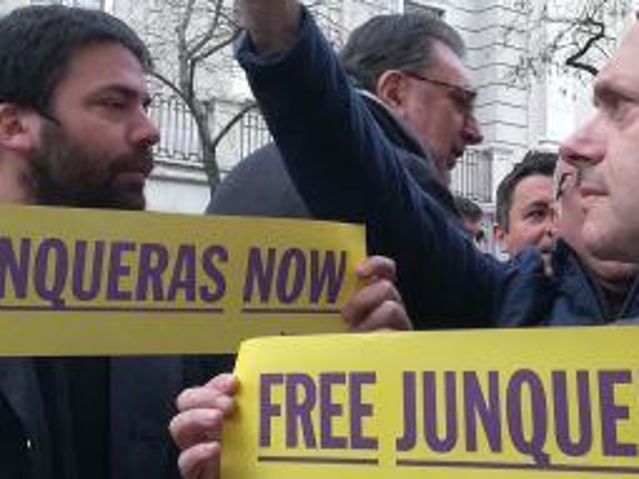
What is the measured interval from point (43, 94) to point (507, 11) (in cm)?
1708

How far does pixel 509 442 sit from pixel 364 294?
0.63 metres

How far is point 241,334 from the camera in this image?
2.23 metres

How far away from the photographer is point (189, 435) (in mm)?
1793

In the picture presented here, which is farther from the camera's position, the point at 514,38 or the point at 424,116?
the point at 514,38

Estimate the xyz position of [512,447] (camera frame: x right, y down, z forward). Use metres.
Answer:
(0.25, 0.27, 1.67)

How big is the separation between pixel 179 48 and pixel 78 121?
1183cm

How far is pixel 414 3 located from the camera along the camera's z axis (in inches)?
726

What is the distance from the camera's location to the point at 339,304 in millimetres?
2261

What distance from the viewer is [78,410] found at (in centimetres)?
247

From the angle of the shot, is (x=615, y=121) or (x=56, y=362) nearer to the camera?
(x=615, y=121)

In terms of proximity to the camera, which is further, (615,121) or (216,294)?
(216,294)

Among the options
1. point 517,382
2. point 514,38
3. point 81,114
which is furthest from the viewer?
point 514,38

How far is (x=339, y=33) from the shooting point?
1654 centimetres

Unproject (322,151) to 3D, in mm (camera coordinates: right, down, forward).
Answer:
(5, -155, 2283)

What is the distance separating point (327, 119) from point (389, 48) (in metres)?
1.11

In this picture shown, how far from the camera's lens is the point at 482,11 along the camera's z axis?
1935cm

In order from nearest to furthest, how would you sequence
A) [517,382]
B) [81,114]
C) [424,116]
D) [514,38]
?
[517,382]
[81,114]
[424,116]
[514,38]

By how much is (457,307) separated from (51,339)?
84 centimetres

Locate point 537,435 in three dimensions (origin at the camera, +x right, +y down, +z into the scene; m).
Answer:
(0.28, 0.25, 1.65)

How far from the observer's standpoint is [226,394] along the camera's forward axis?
71.9 inches

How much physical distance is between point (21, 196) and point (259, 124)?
14.7m

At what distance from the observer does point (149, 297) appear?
2174 mm
